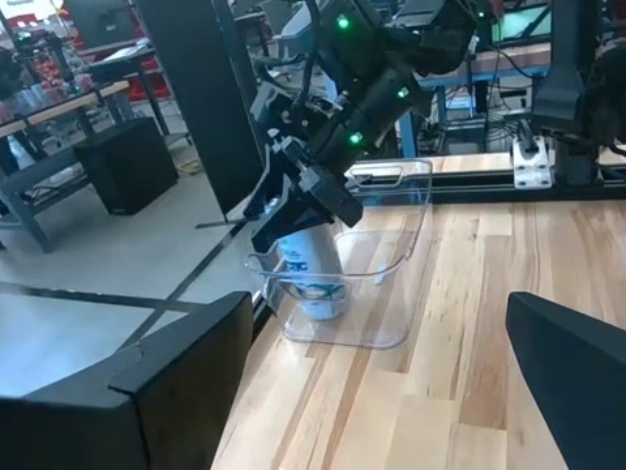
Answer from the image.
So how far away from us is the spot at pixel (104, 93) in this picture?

3502 millimetres

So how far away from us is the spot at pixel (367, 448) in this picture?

349 millimetres

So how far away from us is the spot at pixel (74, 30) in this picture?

3718 millimetres

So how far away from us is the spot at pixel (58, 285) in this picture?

2660 millimetres

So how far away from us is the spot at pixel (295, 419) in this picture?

392 millimetres

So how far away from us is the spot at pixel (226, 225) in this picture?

2784 millimetres

